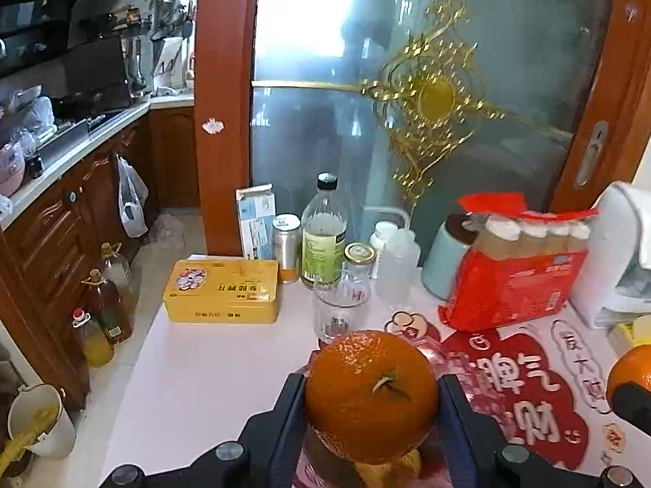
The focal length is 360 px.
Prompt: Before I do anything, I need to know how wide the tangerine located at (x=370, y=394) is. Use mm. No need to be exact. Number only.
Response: 43

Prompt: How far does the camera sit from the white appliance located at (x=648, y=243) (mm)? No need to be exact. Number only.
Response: 475

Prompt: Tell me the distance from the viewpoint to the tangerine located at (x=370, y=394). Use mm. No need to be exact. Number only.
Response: 104

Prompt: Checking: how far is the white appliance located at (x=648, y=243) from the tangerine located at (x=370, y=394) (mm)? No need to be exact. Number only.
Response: 617

